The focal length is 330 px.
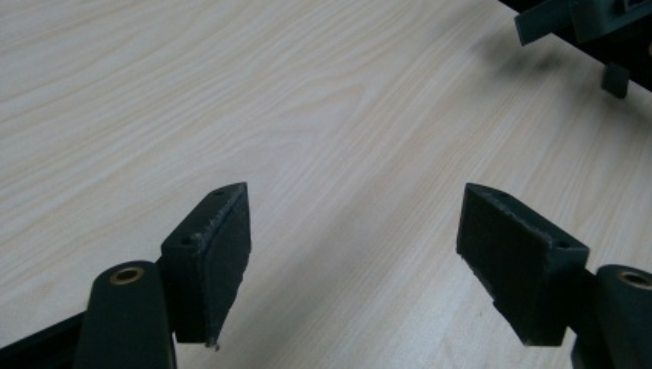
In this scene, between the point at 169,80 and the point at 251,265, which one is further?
the point at 169,80

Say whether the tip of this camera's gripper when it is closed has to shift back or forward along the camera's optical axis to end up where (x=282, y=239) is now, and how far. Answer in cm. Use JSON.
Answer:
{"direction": "forward", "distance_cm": 6.5}

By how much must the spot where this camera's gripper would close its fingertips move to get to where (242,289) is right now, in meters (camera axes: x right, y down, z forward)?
(-0.051, 0.044, 0.049)

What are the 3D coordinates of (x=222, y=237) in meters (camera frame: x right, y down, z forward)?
(-0.024, 0.012, 0.078)

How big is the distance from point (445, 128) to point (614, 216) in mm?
129

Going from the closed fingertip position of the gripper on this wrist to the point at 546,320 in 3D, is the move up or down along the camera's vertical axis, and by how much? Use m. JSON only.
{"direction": "down", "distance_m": 0.021}

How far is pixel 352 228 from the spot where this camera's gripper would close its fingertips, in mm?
77

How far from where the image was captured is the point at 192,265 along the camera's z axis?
0.219 ft

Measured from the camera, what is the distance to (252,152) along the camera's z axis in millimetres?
201

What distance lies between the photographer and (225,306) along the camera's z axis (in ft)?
0.258

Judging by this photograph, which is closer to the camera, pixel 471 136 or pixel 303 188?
pixel 303 188

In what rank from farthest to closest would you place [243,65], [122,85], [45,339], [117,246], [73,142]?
[243,65] → [122,85] → [73,142] → [117,246] → [45,339]

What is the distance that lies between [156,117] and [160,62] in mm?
48

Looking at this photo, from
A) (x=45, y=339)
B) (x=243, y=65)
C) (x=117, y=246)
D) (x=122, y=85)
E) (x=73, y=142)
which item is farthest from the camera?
(x=243, y=65)

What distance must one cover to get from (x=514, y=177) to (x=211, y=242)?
0.220 meters

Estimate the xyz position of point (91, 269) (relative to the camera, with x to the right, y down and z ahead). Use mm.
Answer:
(-110, 40, 154)

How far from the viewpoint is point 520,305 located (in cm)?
7.3

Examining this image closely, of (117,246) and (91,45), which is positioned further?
(91,45)

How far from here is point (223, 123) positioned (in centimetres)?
20.8

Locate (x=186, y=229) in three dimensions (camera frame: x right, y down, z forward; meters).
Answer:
(-0.030, 0.010, 0.073)

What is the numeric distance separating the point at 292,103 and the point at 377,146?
0.064m

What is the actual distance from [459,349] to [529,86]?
227mm

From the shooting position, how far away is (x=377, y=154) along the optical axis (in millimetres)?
217

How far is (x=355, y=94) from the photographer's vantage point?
240mm

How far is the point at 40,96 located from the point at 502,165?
0.966 ft

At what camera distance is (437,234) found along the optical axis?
19.6 centimetres

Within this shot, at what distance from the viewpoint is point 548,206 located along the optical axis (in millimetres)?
221
